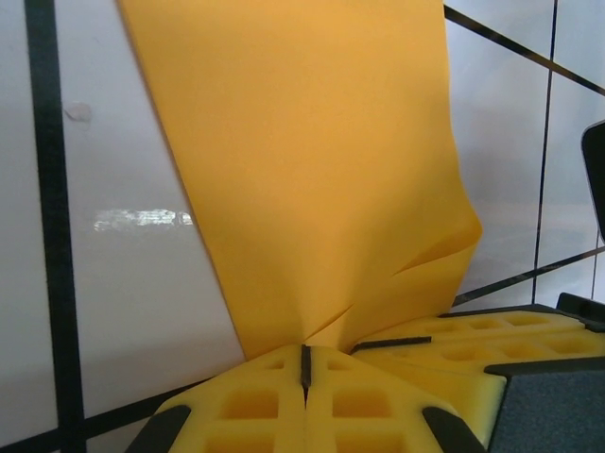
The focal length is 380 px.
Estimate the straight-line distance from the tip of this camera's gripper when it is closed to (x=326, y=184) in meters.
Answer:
0.046

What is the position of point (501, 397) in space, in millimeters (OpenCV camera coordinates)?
(41, 35, 75)

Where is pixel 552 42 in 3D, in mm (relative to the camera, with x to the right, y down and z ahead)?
(117, -87, 173)

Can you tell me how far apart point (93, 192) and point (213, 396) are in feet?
0.138

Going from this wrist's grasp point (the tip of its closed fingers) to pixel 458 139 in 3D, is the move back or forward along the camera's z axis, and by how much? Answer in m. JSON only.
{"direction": "forward", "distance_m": 0.038}

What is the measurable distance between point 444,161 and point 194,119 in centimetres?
8.8

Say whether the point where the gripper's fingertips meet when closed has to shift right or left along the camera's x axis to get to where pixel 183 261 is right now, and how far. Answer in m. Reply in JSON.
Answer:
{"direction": "left", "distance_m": 0.025}

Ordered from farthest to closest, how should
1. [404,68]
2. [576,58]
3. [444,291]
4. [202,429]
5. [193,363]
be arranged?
[576,58]
[444,291]
[404,68]
[193,363]
[202,429]

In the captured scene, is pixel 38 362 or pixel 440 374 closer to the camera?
pixel 38 362

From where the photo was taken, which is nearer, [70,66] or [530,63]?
[70,66]

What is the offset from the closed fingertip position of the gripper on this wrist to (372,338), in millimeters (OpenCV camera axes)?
(19, -2, 15)

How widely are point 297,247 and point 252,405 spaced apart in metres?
0.037

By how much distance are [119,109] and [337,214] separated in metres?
0.056

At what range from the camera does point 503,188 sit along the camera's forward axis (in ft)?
0.513

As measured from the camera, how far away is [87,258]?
65 millimetres

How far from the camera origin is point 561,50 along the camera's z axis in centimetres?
18.0

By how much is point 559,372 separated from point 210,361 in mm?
72

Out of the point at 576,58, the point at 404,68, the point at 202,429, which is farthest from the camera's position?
the point at 576,58

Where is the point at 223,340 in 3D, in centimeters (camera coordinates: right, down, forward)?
(-1.7, 2.5, 8.3)

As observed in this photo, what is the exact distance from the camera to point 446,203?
0.130m

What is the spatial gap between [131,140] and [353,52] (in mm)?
62

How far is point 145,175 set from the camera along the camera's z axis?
0.069 m

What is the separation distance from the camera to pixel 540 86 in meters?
0.169

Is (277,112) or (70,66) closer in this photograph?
(70,66)

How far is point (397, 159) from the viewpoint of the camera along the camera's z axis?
11.2cm

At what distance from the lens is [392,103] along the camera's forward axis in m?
0.109

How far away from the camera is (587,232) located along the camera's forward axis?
0.231 m
